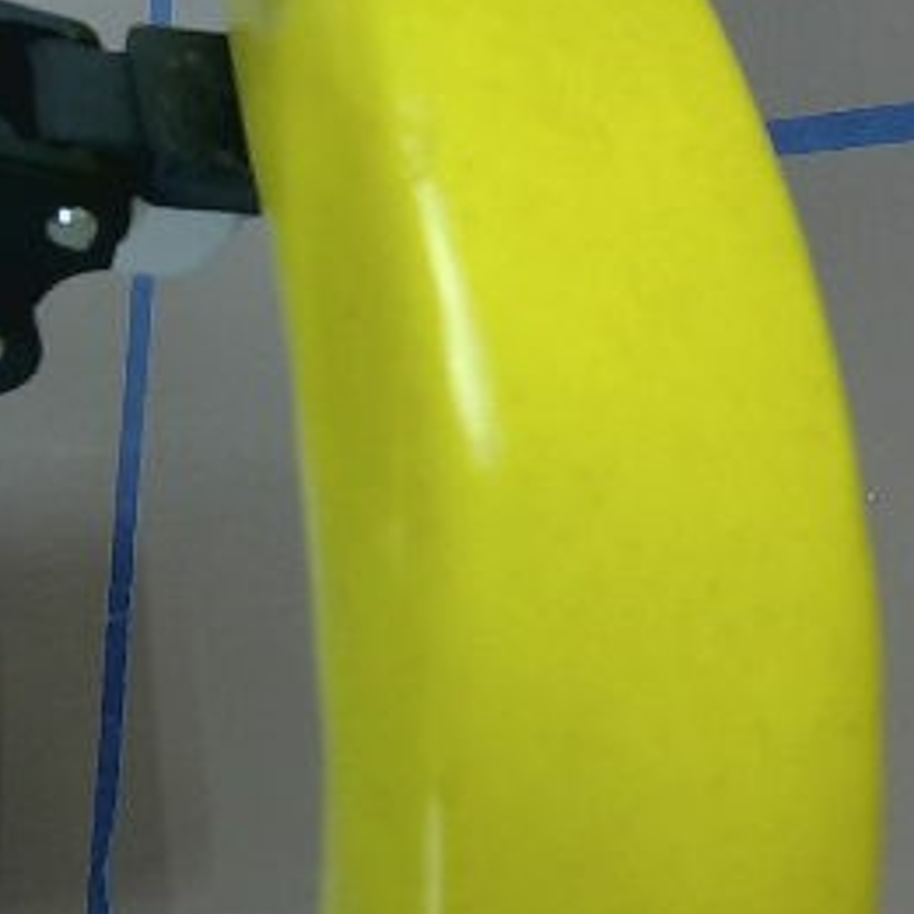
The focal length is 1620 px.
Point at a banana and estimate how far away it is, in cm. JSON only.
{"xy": [586, 527], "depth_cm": 13.0}
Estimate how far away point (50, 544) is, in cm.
56.5
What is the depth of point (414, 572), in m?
0.134
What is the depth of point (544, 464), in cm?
13.2
